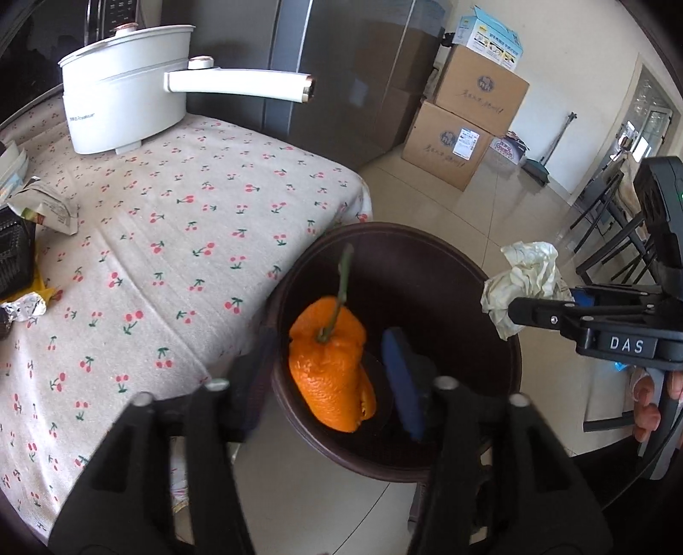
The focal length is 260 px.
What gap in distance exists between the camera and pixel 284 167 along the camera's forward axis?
277 millimetres

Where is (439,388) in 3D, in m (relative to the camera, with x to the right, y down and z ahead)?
(0.035, 0.039, 0.073)

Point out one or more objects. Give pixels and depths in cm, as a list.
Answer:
- dark bin (426,256): 30.2 cm

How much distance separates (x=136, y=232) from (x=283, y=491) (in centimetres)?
41.9

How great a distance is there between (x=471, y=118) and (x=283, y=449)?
3.890 ft

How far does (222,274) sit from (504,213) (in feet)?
4.176

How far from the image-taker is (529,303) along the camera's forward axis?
0.425ft

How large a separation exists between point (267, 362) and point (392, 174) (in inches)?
38.18

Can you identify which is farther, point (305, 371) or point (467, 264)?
point (467, 264)

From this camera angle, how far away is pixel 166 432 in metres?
0.060

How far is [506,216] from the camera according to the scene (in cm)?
101.6

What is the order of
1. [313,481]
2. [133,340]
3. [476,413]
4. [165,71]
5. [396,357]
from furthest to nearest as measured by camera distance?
1. [313,481]
2. [165,71]
3. [133,340]
4. [396,357]
5. [476,413]

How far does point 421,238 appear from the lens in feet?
0.957

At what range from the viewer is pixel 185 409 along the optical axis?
0.203ft

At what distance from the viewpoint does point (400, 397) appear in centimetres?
8.5

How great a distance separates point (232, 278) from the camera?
169 millimetres

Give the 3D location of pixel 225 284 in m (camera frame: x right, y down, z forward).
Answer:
(-0.070, 0.010, 0.165)

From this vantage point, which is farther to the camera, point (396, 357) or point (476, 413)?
point (396, 357)
